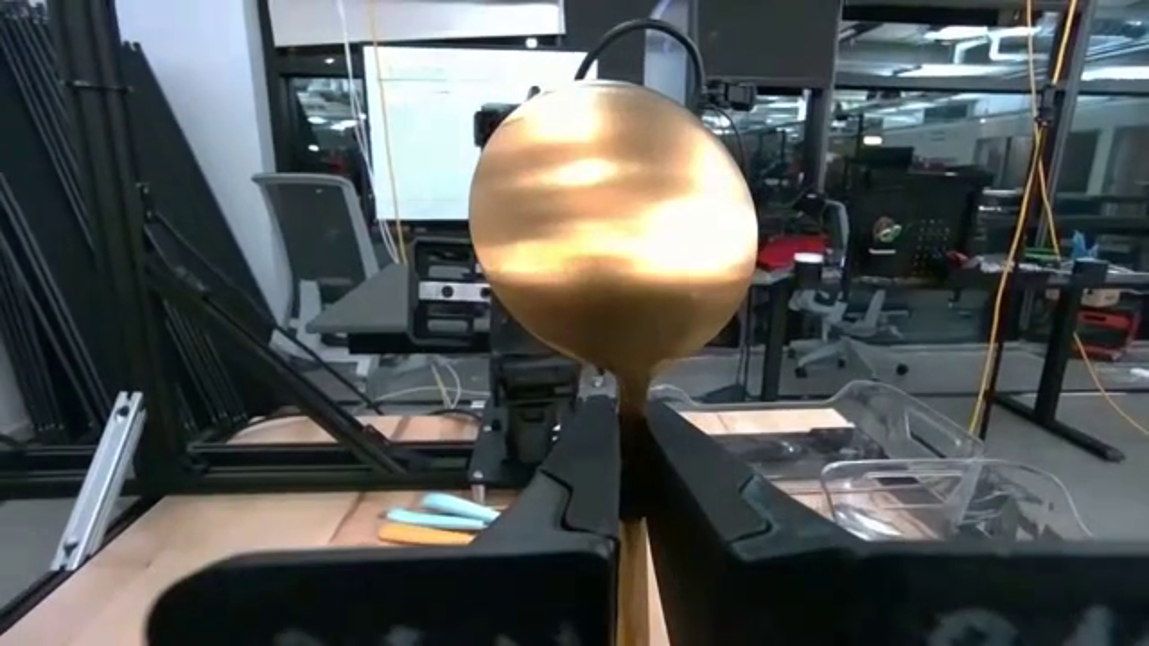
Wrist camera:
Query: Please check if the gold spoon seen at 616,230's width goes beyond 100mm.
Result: no
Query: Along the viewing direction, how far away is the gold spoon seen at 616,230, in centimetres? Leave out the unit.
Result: 9
